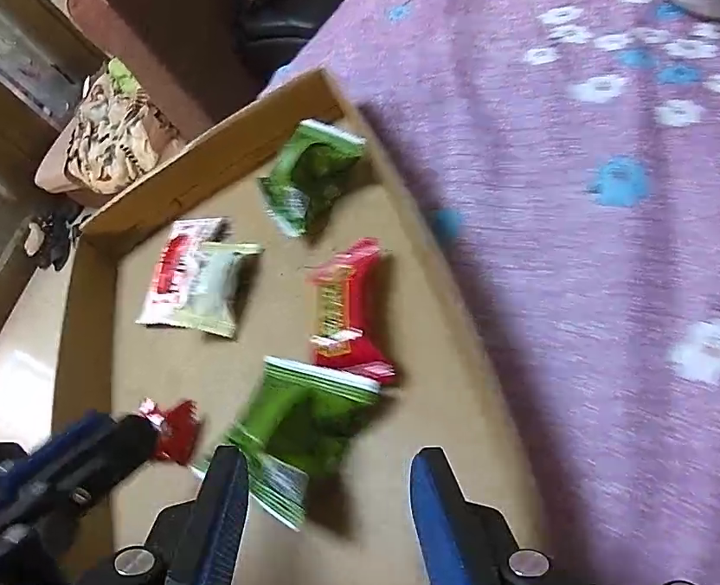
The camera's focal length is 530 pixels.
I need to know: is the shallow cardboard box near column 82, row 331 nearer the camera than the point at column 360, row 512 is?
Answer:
no
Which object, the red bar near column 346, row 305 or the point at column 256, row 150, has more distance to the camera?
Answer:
the point at column 256, row 150
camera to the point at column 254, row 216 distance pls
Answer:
roughly 12.0 inches
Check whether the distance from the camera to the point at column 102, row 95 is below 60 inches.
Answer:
no
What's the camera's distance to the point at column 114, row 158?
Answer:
roughly 65.3 inches
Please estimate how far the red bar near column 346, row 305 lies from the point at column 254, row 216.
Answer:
roughly 4.7 inches
